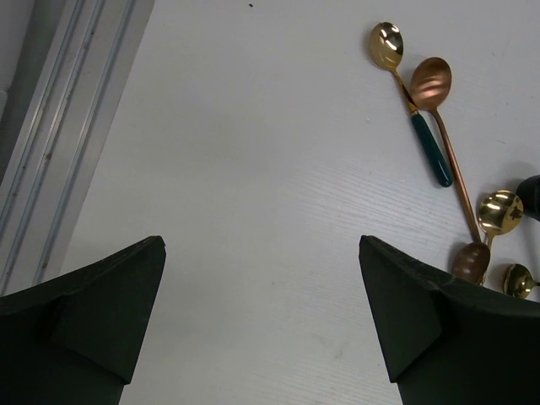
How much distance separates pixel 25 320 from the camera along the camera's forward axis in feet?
0.22

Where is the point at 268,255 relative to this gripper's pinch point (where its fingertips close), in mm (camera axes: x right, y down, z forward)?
(2, 31, 178)

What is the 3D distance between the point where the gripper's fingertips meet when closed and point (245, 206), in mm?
182

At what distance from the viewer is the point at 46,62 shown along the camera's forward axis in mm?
342

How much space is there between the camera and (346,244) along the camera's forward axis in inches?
13.19

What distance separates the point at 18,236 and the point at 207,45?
27.1 cm

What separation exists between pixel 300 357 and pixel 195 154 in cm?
22.5

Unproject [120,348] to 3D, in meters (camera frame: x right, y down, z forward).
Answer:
(-0.050, 0.047, 0.108)

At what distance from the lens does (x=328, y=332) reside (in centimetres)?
32.7

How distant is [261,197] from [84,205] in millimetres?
172

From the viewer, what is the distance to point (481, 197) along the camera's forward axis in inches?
13.81

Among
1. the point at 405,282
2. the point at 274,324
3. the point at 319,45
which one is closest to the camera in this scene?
the point at 405,282

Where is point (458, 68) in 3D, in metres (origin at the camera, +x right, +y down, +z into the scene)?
(0.205, -0.152, 0.359)

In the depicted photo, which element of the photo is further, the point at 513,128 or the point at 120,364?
the point at 513,128

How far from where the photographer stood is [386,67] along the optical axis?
1.138 feet

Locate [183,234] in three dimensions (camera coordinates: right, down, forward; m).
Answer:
(-0.087, 0.027, 0.322)

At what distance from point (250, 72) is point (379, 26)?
5.54 inches

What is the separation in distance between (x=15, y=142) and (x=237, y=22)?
26.3 cm

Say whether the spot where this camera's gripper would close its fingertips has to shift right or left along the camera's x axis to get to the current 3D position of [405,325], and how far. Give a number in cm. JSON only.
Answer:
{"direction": "right", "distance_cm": 4.6}

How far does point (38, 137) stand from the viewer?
33.6 cm

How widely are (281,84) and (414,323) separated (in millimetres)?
296

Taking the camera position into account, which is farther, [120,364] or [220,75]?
[220,75]

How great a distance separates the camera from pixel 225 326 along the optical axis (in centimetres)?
31.9

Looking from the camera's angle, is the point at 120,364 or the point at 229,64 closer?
the point at 120,364

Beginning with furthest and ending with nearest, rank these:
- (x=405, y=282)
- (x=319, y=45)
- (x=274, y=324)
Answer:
(x=319, y=45), (x=274, y=324), (x=405, y=282)

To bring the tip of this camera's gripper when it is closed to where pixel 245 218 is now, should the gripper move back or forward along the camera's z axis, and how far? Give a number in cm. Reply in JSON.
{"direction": "forward", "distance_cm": 17.9}

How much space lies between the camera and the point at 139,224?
12.57 inches
